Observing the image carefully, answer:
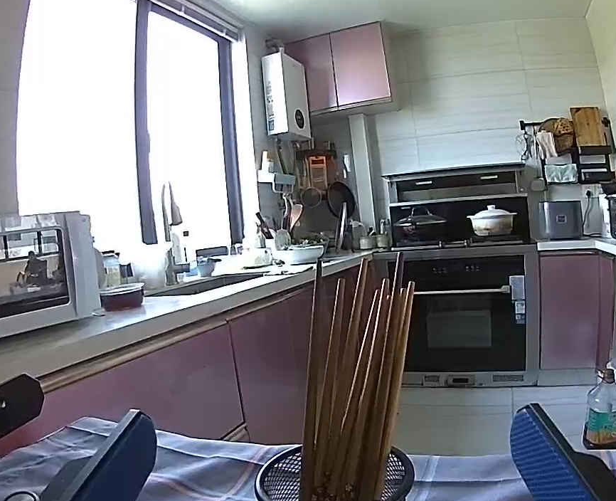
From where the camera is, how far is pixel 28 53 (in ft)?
4.104

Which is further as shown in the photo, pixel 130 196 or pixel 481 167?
pixel 481 167

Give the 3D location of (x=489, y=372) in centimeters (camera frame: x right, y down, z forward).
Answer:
(100.5, 66.6, 221.3)

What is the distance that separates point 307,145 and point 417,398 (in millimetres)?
1784

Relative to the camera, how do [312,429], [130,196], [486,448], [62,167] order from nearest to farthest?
[312,429]
[62,167]
[486,448]
[130,196]

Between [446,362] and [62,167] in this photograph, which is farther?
[446,362]

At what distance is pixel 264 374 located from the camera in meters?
1.319

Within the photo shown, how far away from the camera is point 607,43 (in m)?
1.958

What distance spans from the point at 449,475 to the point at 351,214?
8.494 feet

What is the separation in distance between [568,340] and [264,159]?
1.990 metres

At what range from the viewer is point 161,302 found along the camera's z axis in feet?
3.714

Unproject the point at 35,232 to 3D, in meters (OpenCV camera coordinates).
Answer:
(-0.587, -0.052, 0.812)

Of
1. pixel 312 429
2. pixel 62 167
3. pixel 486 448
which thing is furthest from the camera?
pixel 486 448

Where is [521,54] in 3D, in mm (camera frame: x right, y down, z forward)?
(1397, -1354, 2478)

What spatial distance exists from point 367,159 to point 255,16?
1208 mm

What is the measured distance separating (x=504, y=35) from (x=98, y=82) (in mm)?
2494

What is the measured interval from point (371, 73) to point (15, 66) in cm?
211.8

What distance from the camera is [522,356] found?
2.127 metres

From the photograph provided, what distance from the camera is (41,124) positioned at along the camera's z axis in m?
1.335

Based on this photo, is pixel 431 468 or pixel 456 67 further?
pixel 456 67

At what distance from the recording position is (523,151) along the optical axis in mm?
2526

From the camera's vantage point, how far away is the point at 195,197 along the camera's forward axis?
7.362 ft

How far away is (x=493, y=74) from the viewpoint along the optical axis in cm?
257.2
